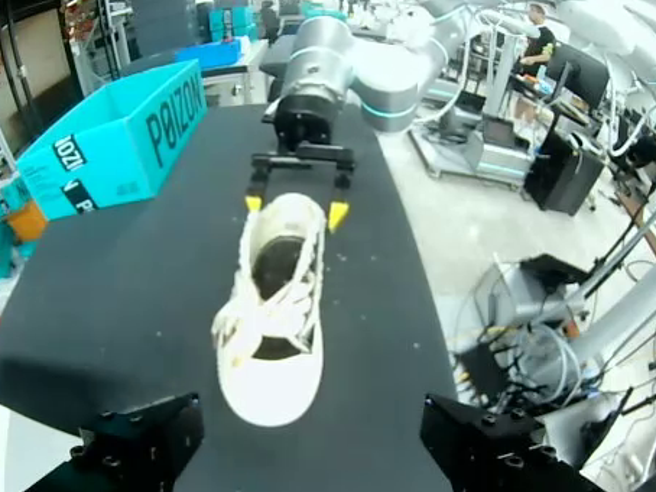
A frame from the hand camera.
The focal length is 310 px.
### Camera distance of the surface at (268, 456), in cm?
22.1 cm.

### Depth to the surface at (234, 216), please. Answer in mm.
430 mm.

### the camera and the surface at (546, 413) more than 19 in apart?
Yes.

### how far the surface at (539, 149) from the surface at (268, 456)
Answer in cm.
233.1 cm.

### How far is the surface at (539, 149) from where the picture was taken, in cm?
171.2 cm.

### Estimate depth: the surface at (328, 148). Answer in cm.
38.0 cm.

